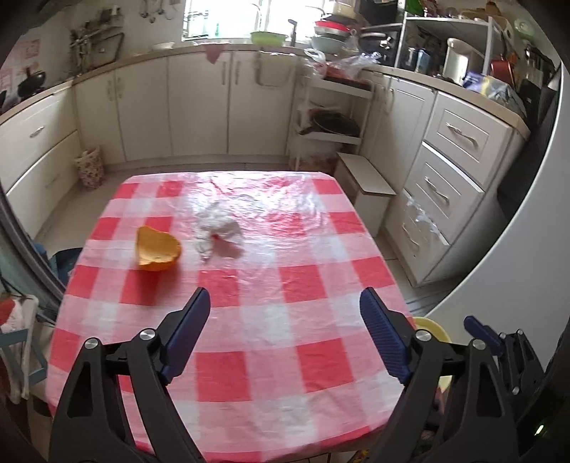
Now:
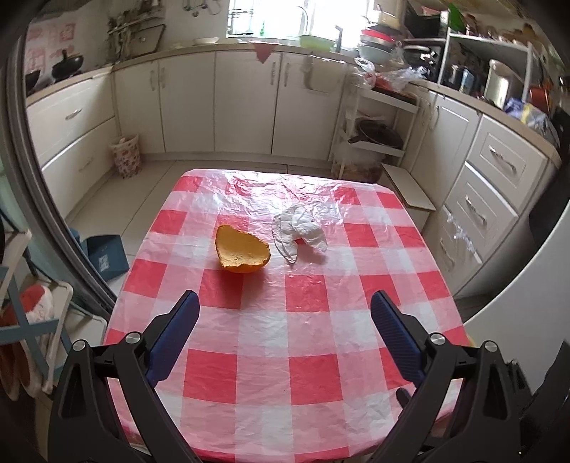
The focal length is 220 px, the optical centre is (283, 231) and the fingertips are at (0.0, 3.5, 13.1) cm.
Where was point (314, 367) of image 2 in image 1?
[220, 363]
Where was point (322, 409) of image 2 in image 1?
[228, 408]
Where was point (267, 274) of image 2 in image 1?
[181, 271]
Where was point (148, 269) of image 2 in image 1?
[84, 273]
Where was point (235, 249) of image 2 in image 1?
[153, 248]
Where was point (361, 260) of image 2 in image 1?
[282, 251]
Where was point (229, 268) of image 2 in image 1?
[143, 267]
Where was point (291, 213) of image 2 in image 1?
[212, 209]
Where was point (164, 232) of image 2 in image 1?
[100, 238]
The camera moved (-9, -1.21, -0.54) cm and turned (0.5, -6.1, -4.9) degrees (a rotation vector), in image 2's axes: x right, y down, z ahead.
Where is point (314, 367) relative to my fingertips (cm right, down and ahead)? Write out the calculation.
Match in image 1: (220, 363)
Lens distortion: too large to triangulate
Depth ≈ 20.3 cm
Right of the camera ≈ 3.3 cm
Down from the camera ≈ 14.6 cm
Offset = (right, down, depth) − fingertips = (3.3, 14.6, 20.3) − (0.0, 3.5, 13.1) = (3.3, 11.1, 7.2) cm
Would closing now pinch that exact spot? no
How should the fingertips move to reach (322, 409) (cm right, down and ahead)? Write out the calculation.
Match in image 1: (228, 408)
Lens distortion: too large to triangulate
Depth ≈ 16.6 cm
Right of the camera ≈ 4.0 cm
Down from the camera ≈ 17.9 cm
Offset = (right, down, depth) − fingertips = (4.0, 17.9, 16.6) − (0.0, 3.5, 13.1) = (4.0, 14.4, 3.5) cm
Would closing now pinch that exact spot? no
